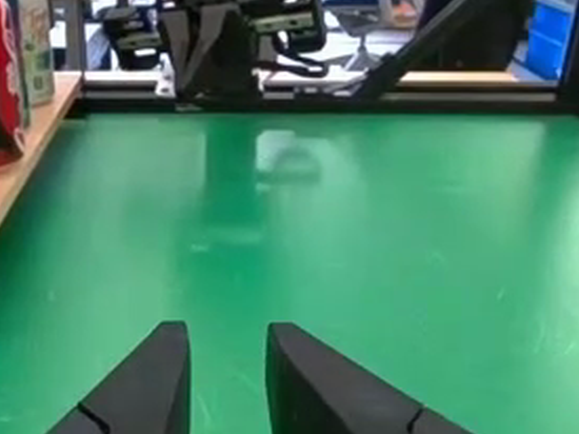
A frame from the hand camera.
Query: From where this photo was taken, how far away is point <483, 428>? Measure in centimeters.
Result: 34 centimeters
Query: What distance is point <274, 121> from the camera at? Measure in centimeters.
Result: 75 centimeters
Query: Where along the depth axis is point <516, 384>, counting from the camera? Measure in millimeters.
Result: 376 millimeters
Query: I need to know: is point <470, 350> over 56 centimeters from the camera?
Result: no
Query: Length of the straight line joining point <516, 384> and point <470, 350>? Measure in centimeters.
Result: 3 centimeters
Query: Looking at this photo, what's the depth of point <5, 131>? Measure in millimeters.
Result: 433 millimeters
